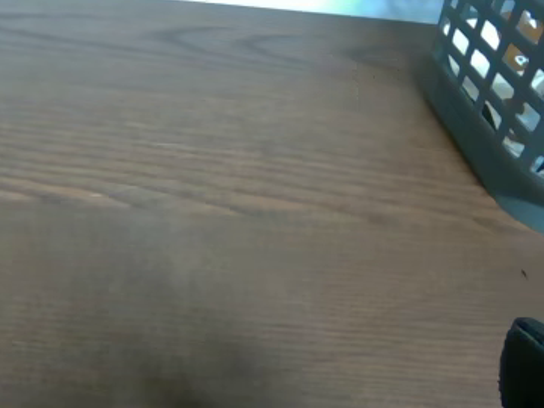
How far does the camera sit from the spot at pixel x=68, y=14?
49.6 cm.
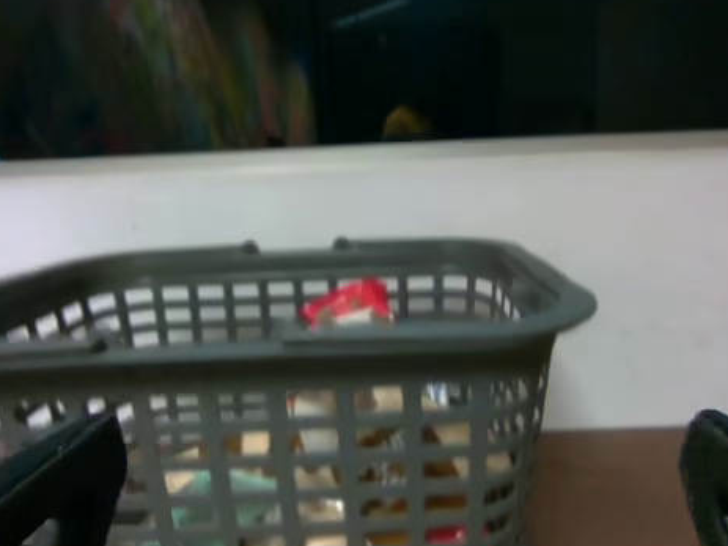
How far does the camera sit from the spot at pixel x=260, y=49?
64.5 cm.
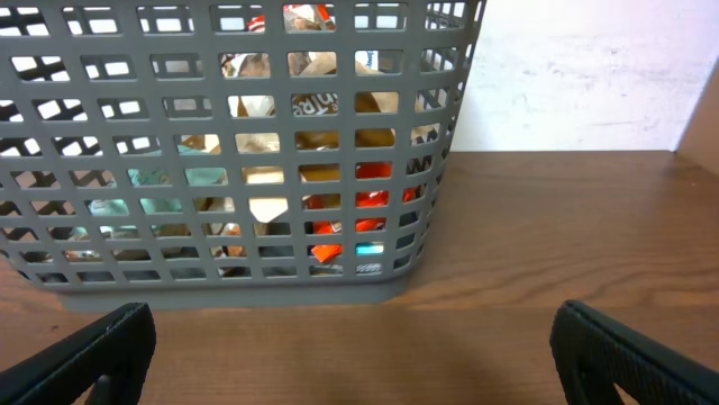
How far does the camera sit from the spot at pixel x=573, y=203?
47.7 cm.
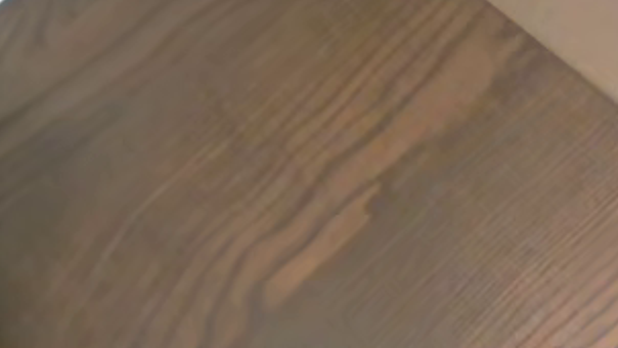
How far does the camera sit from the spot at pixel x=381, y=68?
51.8 cm.
